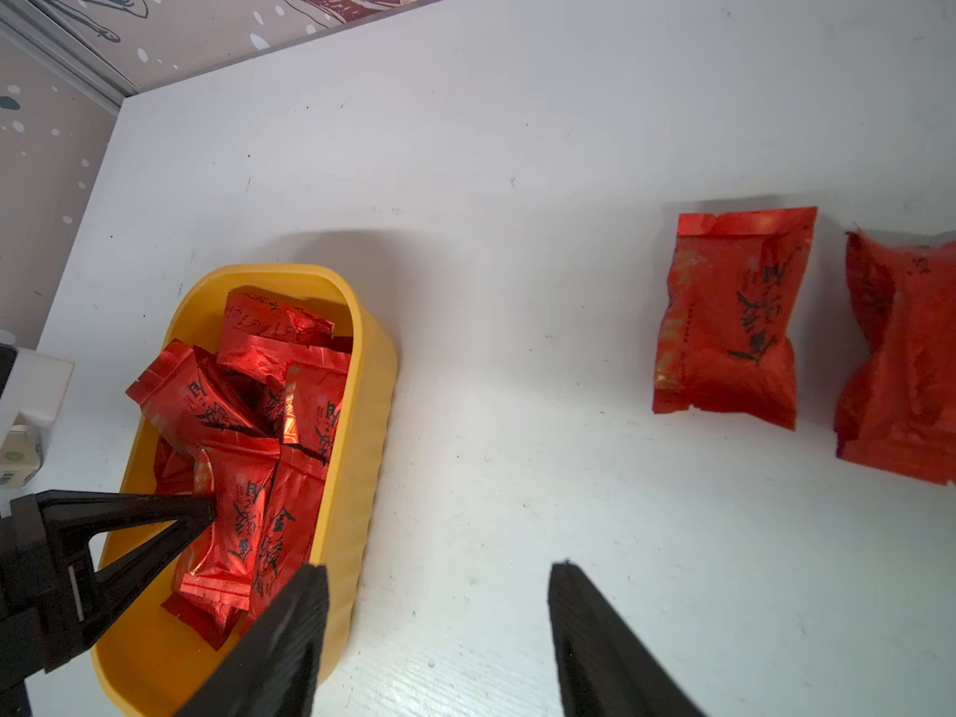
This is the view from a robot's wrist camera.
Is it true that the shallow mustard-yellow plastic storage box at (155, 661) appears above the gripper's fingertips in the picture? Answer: no
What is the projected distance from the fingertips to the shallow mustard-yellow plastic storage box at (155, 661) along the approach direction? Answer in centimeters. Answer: approx. 7.4 cm
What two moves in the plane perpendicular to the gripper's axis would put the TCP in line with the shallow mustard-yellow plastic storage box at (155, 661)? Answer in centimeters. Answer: left: 16.7 cm / down: 17.2 cm
